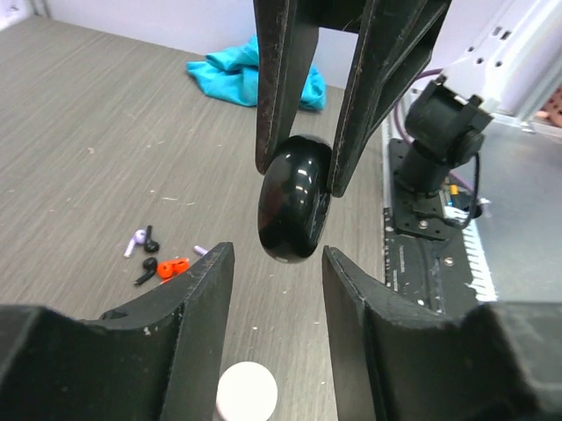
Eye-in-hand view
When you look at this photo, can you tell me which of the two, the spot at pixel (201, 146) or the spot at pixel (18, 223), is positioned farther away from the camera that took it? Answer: spot at pixel (201, 146)
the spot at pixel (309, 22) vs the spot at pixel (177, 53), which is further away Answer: spot at pixel (177, 53)
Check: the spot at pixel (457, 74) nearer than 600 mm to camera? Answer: Yes
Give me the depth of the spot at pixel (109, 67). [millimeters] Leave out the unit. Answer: 589
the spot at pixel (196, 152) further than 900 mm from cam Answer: No
